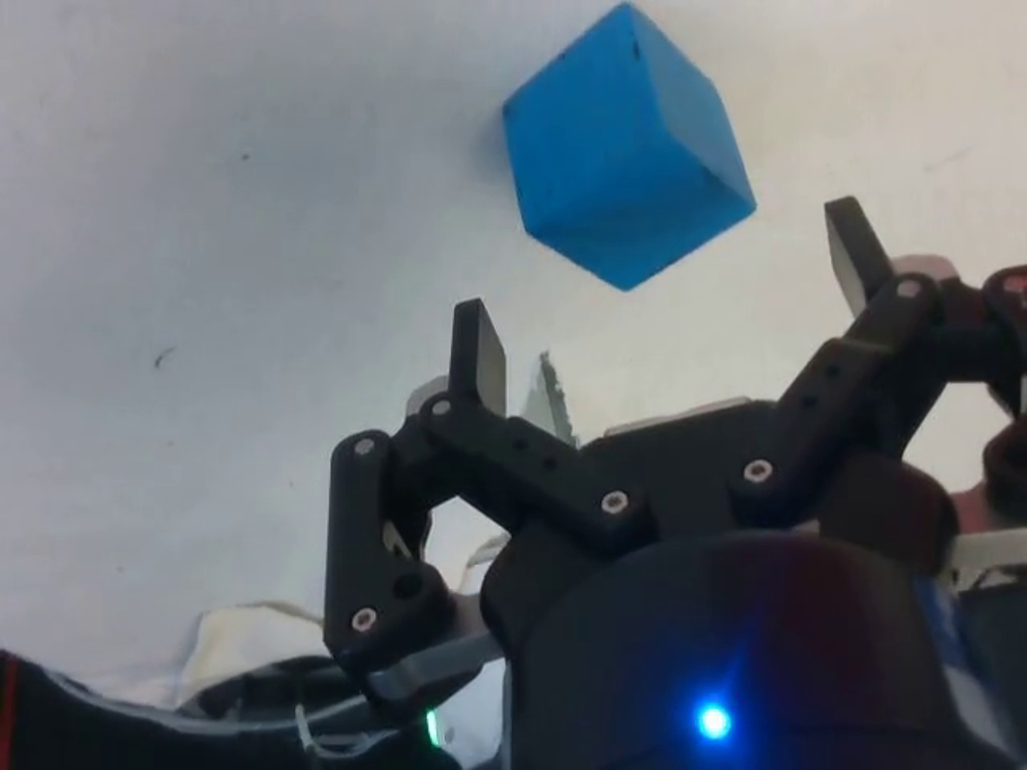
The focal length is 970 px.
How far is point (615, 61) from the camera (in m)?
0.266
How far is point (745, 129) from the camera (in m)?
0.322
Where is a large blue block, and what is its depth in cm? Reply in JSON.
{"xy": [629, 172], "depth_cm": 25.6}
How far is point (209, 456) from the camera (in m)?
0.458
